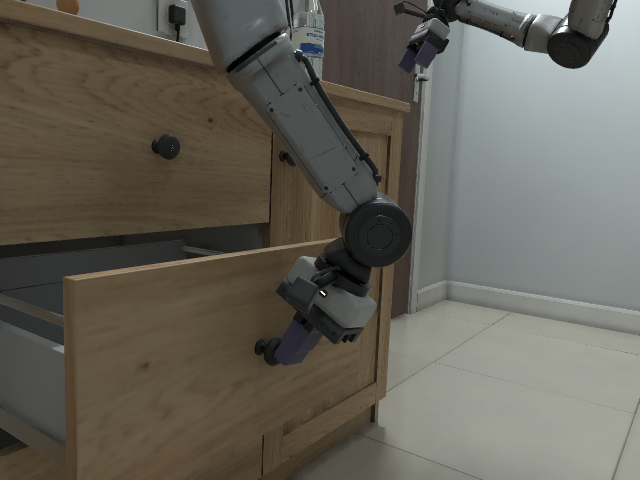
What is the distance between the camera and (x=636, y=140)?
7.380 ft

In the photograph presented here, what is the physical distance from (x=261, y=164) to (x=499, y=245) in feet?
6.419

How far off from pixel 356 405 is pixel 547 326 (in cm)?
142.3

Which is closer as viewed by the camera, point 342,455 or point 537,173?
point 342,455

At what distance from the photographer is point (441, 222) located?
266.6 centimetres

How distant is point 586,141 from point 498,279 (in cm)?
73.2

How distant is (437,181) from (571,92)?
681mm

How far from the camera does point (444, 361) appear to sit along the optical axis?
6.156ft

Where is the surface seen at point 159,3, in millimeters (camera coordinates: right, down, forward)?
(-357, -526, 1218)

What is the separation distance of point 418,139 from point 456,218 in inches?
21.64

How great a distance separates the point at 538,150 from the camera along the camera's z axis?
247.5 centimetres

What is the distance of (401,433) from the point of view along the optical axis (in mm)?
1351

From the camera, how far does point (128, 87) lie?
0.693 metres

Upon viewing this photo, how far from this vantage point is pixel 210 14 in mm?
506

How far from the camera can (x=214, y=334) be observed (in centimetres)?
59.4

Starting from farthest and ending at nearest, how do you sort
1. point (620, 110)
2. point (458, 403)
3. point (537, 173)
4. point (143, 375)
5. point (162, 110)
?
point (537, 173), point (620, 110), point (458, 403), point (162, 110), point (143, 375)

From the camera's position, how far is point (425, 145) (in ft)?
7.848

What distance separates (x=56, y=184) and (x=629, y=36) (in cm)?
236.9

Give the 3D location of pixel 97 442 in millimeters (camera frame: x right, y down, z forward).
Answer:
(-199, 181, 490)

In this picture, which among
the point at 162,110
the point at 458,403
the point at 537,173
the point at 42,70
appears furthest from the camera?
the point at 537,173

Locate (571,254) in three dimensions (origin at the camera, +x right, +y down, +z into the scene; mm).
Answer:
(1117, 64, 2430)

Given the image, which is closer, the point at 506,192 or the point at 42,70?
the point at 42,70

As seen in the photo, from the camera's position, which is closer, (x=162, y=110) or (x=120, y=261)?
(x=162, y=110)
